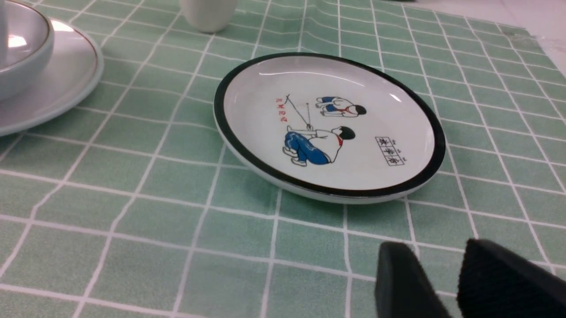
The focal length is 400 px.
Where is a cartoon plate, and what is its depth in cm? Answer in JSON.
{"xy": [329, 126], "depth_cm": 34.8}
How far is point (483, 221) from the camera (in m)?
0.30
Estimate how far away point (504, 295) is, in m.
0.10
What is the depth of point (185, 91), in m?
0.36
